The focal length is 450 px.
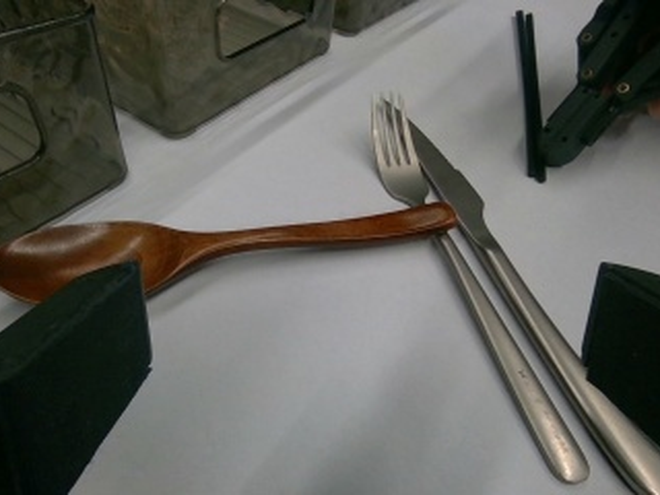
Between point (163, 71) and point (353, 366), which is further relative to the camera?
point (163, 71)

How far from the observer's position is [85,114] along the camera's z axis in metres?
0.176

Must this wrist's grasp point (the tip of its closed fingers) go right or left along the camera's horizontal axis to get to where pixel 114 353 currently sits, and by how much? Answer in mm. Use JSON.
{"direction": "left", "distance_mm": 44}

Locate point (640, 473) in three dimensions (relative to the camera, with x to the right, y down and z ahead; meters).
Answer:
(0.100, 0.073, 0.144)

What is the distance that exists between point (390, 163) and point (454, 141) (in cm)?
5.5

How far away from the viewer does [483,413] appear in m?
0.157

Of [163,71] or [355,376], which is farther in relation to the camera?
[163,71]

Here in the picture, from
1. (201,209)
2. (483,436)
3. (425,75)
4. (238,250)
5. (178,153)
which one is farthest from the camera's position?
(425,75)

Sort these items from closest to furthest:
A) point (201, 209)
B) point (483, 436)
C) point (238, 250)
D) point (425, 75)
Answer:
point (483, 436) < point (238, 250) < point (201, 209) < point (425, 75)

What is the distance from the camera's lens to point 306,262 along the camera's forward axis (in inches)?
7.57

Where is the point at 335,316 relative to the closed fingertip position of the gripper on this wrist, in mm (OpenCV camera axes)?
(-7, 20, 63)

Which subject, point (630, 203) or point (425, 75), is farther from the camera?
point (425, 75)

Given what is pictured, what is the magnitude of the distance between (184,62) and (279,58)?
77 mm

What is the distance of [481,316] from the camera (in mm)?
179

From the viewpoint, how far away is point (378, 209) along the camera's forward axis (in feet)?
0.720

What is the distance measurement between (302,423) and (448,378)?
5.6 cm

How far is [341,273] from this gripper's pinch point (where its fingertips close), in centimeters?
7.7

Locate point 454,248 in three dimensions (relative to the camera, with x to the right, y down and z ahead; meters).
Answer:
(0.056, 0.000, 0.200)

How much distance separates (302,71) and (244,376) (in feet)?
0.701

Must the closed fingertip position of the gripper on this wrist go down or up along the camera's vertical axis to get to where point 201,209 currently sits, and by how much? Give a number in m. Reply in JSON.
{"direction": "up", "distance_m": 0.025}

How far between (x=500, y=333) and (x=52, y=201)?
18.9cm

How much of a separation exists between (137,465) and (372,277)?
109mm

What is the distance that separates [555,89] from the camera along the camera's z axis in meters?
0.321

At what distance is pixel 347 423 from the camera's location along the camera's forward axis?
150mm

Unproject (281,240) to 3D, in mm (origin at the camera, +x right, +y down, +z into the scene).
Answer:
(-20, -3, 185)

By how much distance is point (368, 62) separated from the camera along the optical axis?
0.315 metres

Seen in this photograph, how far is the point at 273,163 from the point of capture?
232 mm
